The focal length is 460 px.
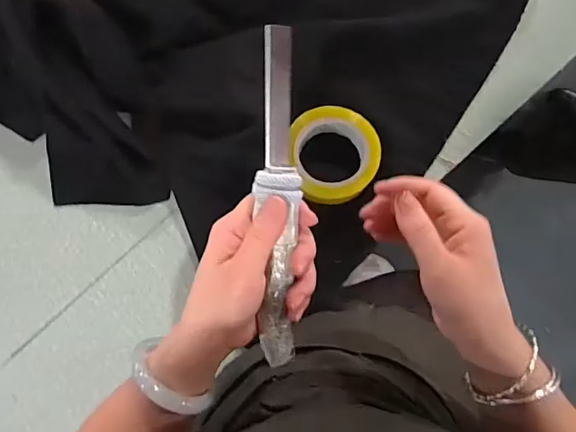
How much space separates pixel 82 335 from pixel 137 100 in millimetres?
299

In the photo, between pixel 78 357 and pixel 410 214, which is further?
pixel 78 357

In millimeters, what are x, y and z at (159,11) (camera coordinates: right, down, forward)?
(-152, -242, 533)

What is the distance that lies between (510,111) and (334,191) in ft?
0.801

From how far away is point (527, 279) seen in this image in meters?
1.782

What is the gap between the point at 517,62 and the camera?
0.568 metres

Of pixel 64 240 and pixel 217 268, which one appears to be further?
pixel 64 240

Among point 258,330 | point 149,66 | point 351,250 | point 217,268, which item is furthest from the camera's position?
point 351,250

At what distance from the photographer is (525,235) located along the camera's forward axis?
1731mm

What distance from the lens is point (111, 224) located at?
59.0cm

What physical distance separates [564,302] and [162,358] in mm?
1754

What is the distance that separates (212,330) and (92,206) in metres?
0.378

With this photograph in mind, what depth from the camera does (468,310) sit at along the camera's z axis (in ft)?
0.978

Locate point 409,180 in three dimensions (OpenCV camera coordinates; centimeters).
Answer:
(8.7, -2.6, 33.0)

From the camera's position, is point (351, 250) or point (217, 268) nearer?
point (217, 268)

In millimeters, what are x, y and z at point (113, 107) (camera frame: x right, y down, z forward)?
(-204, -127, 530)

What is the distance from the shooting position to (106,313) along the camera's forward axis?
579 mm

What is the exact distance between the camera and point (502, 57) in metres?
0.576

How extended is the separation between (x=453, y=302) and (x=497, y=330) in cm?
3.1

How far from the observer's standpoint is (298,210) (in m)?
0.302

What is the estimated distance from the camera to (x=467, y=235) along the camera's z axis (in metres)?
0.304

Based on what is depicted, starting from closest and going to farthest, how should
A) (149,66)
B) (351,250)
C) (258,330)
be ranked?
(258,330)
(149,66)
(351,250)

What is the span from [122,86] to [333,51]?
0.262m
